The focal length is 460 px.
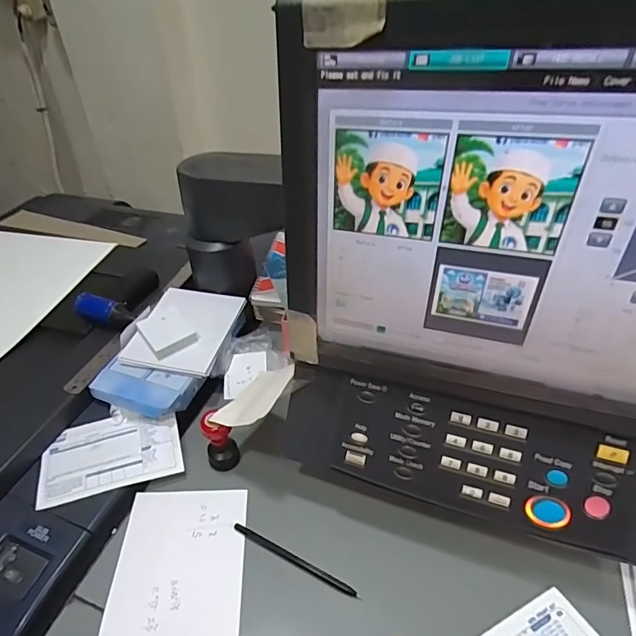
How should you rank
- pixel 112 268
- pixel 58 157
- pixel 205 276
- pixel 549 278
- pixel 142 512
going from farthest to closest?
pixel 58 157 → pixel 112 268 → pixel 205 276 → pixel 142 512 → pixel 549 278

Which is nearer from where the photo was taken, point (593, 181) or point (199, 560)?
point (593, 181)

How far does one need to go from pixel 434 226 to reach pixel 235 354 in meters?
0.389

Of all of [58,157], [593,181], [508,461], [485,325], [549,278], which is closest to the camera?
[593,181]

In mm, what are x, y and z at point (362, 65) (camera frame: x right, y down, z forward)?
(25, -154, 292)

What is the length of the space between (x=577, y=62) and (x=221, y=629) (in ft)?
1.611

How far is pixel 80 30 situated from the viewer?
1212 millimetres

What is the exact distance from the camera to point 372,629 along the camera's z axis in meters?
0.407

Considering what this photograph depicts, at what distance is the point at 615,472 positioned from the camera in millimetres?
386

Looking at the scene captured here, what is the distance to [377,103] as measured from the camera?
0.990 feet

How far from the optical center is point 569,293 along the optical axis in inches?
13.07

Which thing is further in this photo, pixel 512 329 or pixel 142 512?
pixel 142 512

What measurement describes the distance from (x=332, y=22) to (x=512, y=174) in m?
0.143

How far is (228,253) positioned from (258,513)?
36.6cm

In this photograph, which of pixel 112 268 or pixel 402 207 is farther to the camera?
pixel 112 268

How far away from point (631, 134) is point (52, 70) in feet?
5.759

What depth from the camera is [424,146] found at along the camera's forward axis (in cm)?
30.8

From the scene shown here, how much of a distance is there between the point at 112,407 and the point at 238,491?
20.2cm

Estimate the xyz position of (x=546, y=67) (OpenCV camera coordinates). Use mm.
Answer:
(122, -135, 269)

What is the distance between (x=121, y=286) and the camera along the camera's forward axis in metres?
0.690

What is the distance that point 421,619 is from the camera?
42.3cm

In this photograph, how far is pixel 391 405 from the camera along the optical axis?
1.409 feet

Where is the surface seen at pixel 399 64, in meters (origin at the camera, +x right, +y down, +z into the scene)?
(0.046, -0.150, 0.286)
